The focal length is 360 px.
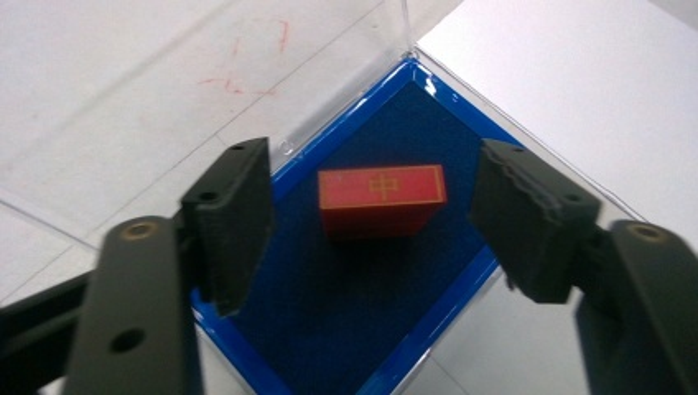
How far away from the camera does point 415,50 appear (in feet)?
0.559

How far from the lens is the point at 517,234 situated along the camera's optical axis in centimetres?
8.1

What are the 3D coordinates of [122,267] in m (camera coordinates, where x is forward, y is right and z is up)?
(0.062, -0.039, -0.012)

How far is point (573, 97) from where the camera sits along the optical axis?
16.4 centimetres

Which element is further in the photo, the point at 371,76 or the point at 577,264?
the point at 371,76

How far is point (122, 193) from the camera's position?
0.493 feet

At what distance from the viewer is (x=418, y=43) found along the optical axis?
6.76 inches

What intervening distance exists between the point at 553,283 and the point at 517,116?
10.7cm

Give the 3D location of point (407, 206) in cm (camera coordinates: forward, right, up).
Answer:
(9.4, 1.6, -0.3)

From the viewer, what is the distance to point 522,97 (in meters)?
0.164

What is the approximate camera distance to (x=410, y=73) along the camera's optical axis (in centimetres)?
14.9

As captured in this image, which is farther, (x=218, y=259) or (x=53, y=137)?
(x=53, y=137)

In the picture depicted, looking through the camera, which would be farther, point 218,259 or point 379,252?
point 379,252

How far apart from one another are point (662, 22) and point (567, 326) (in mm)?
163

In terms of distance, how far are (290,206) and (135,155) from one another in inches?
3.06

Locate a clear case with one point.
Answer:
[346, 329]

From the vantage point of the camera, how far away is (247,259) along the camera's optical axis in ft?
0.273
